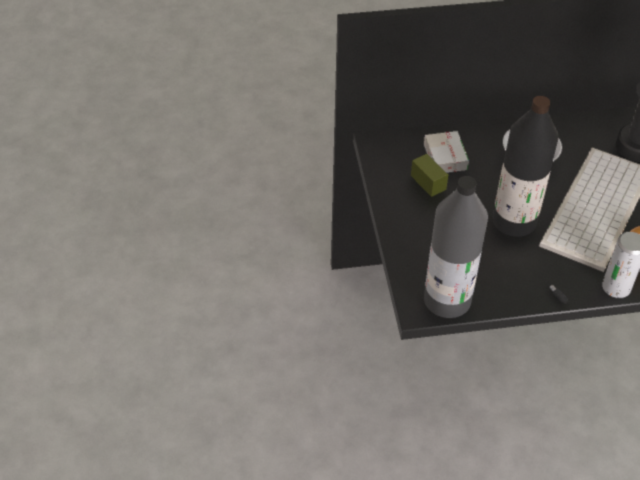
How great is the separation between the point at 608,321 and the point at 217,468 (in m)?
1.087

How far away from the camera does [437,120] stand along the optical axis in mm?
2440

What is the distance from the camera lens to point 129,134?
314.9 centimetres

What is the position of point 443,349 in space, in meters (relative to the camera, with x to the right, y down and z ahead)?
(0.316, 0.281, 2.642)

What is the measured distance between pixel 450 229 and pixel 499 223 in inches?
13.00

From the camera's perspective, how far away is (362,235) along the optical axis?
8.919ft

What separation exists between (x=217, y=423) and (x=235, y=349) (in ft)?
0.718

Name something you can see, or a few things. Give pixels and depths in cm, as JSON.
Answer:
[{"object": "can", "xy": [623, 266], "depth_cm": 184.7}, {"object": "keyboard", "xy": [595, 210], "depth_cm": 204.2}]

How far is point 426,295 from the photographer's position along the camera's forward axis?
6.184 feet

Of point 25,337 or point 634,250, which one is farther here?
point 25,337

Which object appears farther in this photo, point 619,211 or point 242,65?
point 242,65

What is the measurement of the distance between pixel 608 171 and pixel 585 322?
70.1cm

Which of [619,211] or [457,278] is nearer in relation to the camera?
[457,278]

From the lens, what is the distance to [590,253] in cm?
196.5

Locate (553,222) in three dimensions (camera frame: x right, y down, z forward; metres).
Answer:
(0.457, -0.034, 2.020)

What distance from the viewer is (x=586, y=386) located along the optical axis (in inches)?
101.32

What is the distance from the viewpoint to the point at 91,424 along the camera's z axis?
2490 mm

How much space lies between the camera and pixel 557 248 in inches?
77.83
